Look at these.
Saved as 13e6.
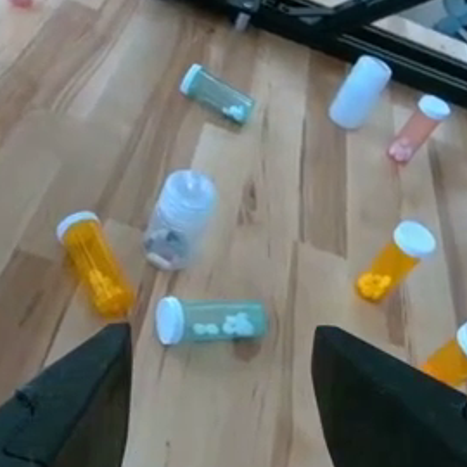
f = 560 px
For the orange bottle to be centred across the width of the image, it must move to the right.
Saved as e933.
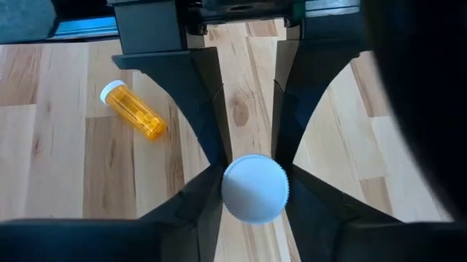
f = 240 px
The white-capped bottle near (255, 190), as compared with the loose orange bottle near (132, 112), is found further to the right in the image.
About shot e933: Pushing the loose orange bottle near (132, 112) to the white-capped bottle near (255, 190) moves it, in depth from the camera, closer
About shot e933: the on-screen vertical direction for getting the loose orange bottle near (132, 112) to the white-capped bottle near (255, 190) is down
